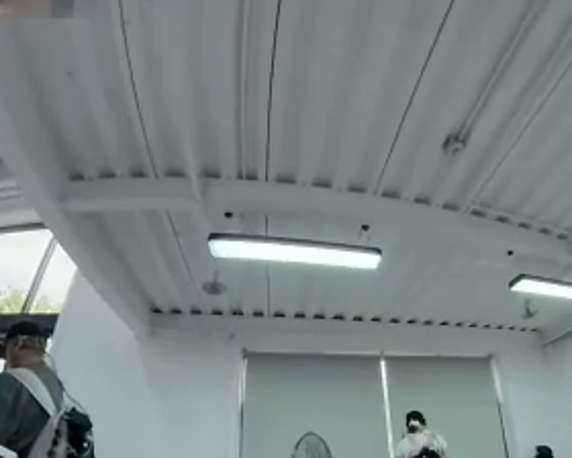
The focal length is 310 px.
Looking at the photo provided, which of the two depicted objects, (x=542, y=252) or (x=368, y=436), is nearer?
(x=542, y=252)

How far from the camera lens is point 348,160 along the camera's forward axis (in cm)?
193.5

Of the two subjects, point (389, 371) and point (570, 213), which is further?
point (389, 371)

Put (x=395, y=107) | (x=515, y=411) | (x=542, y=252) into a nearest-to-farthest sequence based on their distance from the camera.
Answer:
(x=395, y=107) < (x=542, y=252) < (x=515, y=411)

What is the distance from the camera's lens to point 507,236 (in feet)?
6.662

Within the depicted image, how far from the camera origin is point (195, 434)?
269.1 centimetres

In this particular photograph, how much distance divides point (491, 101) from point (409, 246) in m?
1.283

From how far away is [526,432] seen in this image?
245.4 centimetres

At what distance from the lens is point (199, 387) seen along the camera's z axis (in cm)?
302.5

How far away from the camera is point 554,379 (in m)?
2.903

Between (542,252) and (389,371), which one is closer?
(542,252)

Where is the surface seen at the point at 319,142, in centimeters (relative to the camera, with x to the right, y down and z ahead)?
(17.9, -50.1, 187.0)

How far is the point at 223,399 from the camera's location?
293.8 cm

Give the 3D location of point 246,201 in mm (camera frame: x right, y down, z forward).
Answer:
(-244, -171, 2041)

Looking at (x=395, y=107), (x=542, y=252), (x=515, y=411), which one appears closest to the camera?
(x=395, y=107)

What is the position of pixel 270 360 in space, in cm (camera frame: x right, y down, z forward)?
(-22.6, 147.2, 338.0)

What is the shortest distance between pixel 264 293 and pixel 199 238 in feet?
3.005

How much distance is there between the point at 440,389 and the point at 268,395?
2136 mm

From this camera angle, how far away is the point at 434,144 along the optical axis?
5.803 feet

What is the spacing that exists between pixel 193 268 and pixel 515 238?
2727mm

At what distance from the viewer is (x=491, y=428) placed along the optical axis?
2682 millimetres

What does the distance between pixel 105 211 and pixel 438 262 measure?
8.929 ft

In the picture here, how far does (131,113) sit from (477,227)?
2.287m
